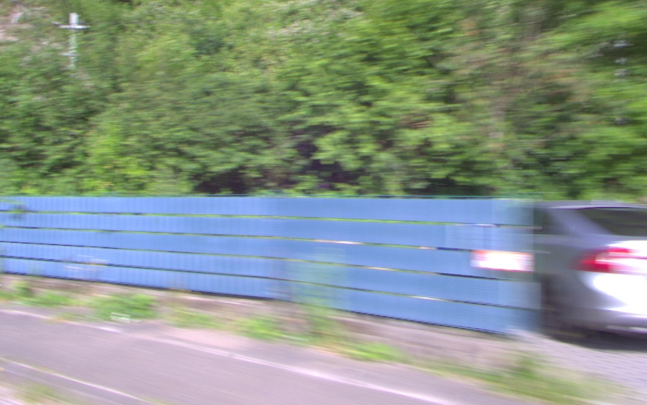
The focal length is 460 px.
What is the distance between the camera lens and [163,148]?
12.8m

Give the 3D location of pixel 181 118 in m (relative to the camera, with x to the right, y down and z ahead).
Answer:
(-3.50, -2.00, 11.16)

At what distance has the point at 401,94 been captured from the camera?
10084mm

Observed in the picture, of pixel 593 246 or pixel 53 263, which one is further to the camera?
pixel 53 263

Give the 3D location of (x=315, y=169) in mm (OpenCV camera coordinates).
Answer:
(-263, -934, 13630)

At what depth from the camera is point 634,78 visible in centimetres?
995

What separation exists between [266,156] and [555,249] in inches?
327

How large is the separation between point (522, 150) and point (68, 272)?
10.2 meters

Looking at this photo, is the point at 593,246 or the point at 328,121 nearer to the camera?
the point at 593,246

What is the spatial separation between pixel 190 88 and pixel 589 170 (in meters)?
9.82

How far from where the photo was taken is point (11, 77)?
40.5ft

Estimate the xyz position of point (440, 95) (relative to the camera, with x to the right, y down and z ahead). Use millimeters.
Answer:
(2828, -2489, 11318)

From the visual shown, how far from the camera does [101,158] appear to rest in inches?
424

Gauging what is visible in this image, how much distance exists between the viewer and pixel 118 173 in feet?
37.4

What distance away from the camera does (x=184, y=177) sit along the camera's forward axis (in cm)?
1193

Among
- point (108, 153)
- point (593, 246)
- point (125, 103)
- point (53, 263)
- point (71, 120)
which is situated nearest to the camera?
point (593, 246)

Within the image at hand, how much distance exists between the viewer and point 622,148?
9.65m

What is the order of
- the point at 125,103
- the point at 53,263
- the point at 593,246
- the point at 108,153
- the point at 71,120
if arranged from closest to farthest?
the point at 593,246 → the point at 53,263 → the point at 108,153 → the point at 125,103 → the point at 71,120

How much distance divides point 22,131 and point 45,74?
156 cm

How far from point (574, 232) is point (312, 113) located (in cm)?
717

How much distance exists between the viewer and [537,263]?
5306mm

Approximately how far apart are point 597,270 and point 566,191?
280 inches

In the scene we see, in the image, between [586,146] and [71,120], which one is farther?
[71,120]
